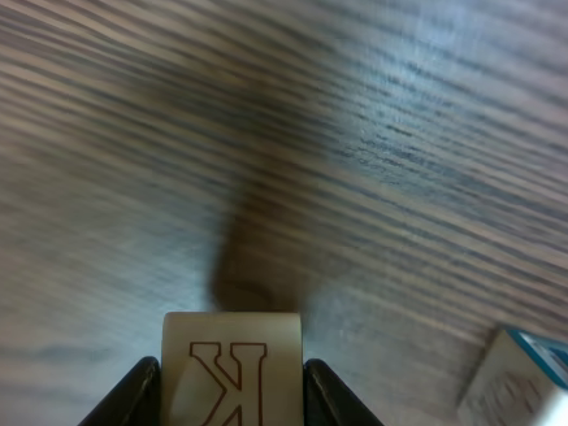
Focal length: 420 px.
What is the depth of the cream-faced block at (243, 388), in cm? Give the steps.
Physical size ≈ 2.9 cm
Edge pixels: (163, 388), (302, 388)
Size in pixels = 302 - 163 = 139 px
Depth = focal length × physical size / size in pixels = 420 × 2.9 / 139 = 8.8 cm
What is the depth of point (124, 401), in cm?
7.1
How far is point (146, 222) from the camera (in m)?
0.124
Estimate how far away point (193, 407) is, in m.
0.086
